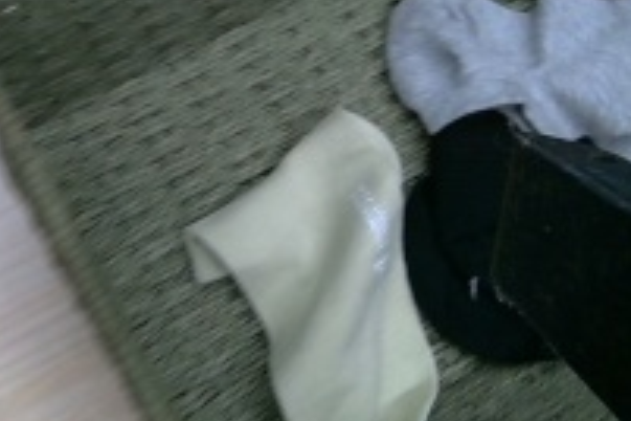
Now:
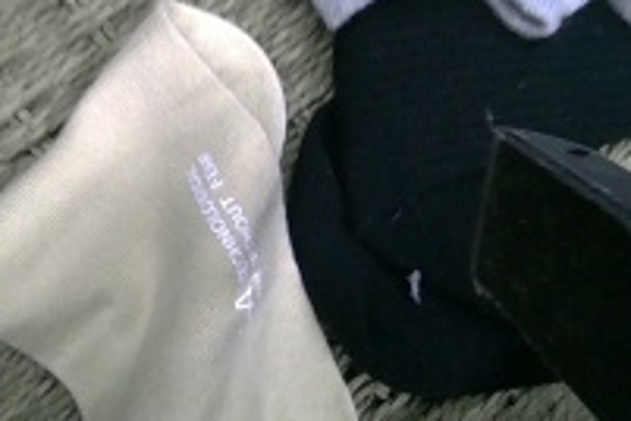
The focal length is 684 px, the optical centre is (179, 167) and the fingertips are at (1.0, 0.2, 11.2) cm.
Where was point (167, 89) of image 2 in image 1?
[341, 151]
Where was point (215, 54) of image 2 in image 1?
[366, 138]
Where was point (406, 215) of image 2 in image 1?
[473, 241]
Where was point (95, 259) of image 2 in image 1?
[292, 238]
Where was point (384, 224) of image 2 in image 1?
[458, 246]
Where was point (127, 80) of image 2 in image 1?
[317, 144]
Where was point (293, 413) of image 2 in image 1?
[397, 356]
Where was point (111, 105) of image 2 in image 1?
[306, 156]
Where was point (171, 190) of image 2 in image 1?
[339, 204]
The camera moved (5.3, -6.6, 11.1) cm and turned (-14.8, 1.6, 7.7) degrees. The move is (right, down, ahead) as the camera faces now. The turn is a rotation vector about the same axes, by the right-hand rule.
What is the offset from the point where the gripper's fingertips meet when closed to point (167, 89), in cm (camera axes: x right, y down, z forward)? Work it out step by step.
Match in image 1: (341, 151)
Lens distortion: small
With the camera's turn undone = (341, 151) rotated by (14.8, -1.6, -7.7) degrees = (312, -51)
Shift in x = 312 - 167 = 145 px
Pixels from centre = 312 - 179 = 133 px
Depth = (focal length × move right - pixels from centre × move ahead) / shift = (684 × 5.3 - 133 × 11.1) / 145 = (3625.2 - 1476.3) / 145 = 2148.9 / 145 = 14.8 cm
Right of the camera = (x - centre x) × depth / focal length = (167 - 179) × 14.8 / 684 = -0.3 cm
Down from the camera = (y - centre y) × depth / focal length = (89 - 167) × 14.8 / 684 = -1.7 cm
Offset = (right, down, depth) - fingertips = (-0.3, -1.7, 14.8) - (1.0, 0.2, 11.2) = (-1.3, -1.9, 3.6) cm
Between the fingers? no
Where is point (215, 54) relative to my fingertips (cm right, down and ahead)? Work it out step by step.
Match in image 1: (366, 138)
Lens distortion: small
With the camera's turn undone = (366, 138) rotated by (14.8, -1.6, -7.7) degrees = (336, -69)
Shift in y = -69 - 54 = -123 px
Pixels from centre = -69 - 167 = -236 px
Depth = (focal length × move down - pixels from centre × move ahead) / shift = (684 × (-6.6) - (-236) × 11.1) / (-123) = (-4514.4 - (-2619.6)) / (-123) = -1894.8 / (-123) = 15.4 cm
Right of the camera = (x - centre x) × depth / focal length = (215 - 179) × 15.4 / 684 = 0.8 cm
Down from the camera = (y - centre y) × depth / focal length = (54 - 167) × 15.4 / 684 = -2.5 cm
Offset = (right, down, depth) - fingertips = (0.8, -2.5, 15.4) - (1.0, 0.2, 11.2) = (-0.2, -2.7, 4.2) cm
Between the fingers? no
